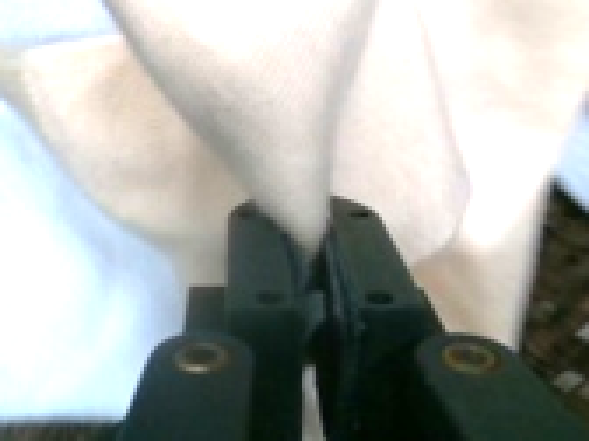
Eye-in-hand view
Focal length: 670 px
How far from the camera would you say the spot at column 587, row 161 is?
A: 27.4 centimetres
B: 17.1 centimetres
B: 17.1 centimetres
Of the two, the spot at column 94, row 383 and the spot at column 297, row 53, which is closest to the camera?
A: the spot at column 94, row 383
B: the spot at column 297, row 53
B: the spot at column 297, row 53
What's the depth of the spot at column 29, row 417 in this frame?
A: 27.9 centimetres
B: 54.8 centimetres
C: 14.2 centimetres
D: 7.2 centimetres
C: 14.2 centimetres
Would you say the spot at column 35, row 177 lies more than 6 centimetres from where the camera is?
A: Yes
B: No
A: Yes
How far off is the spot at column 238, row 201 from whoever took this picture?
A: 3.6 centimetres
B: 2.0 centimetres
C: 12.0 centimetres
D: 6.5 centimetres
C: 12.0 centimetres
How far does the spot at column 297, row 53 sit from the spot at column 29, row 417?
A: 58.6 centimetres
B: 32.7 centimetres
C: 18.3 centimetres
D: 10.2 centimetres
D: 10.2 centimetres
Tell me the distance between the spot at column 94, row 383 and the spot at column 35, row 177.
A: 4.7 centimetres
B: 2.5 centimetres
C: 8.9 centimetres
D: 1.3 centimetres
A: 4.7 centimetres
